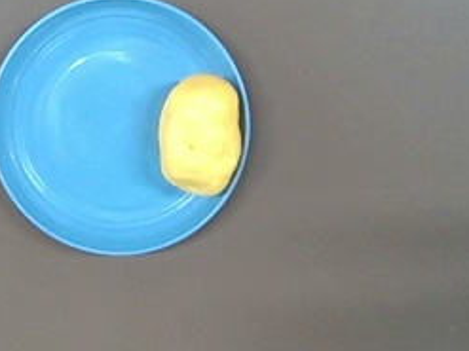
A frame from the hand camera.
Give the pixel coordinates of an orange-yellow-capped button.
Not in frame.
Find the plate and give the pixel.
(82, 122)
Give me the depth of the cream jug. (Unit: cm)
Cream jug not visible.
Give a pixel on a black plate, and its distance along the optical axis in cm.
No black plate in view.
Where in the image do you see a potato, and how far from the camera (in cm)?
(204, 133), 53 cm
